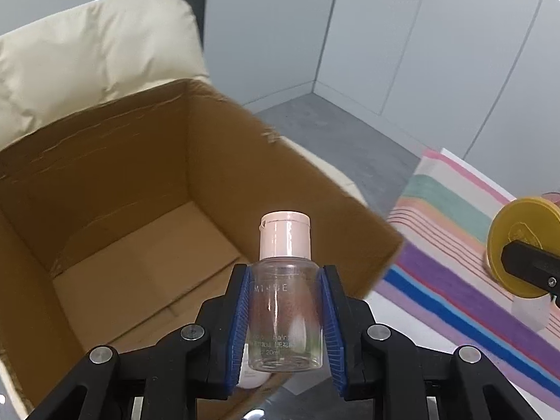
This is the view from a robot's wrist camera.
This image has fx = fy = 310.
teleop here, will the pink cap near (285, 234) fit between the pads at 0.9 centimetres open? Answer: no
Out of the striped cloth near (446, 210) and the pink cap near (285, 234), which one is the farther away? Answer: striped cloth
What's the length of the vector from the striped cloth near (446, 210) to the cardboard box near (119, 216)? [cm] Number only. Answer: 54.7
